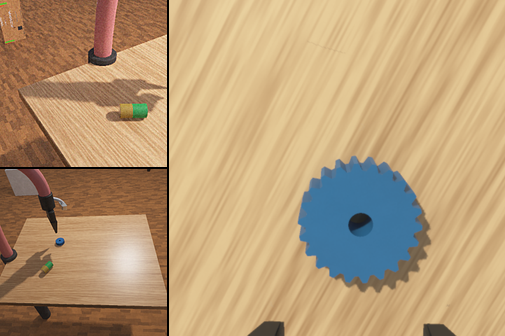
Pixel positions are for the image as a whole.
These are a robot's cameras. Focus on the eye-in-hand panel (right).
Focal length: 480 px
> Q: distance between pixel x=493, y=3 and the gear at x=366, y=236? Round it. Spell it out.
eleven centimetres
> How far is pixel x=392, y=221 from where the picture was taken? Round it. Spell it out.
twenty centimetres
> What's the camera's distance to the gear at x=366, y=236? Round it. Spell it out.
twenty centimetres
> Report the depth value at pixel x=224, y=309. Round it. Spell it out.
twenty-two centimetres
